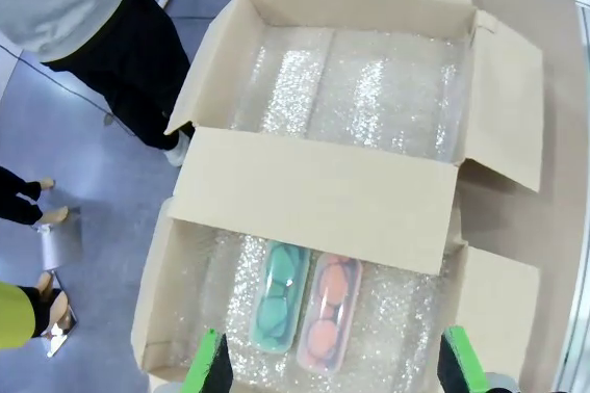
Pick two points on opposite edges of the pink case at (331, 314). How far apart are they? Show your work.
Real size ≈ 6.4 cm
Edges: (306, 309), (352, 319)
Size in the image = √((352 - 306)² + (319 - 309)²) = 47 px
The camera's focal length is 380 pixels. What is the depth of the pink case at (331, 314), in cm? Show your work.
Depth = focal length × real size / size in the image = 380 × 6.4 / 47 = 51.7 cm
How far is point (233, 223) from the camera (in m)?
0.446
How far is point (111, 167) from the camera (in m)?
1.726
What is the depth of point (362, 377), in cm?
48.3
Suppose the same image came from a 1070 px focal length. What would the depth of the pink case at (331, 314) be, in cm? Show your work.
Depth = focal length × real size / size in the image = 1070 × 6.4 / 47 = 145.7 cm
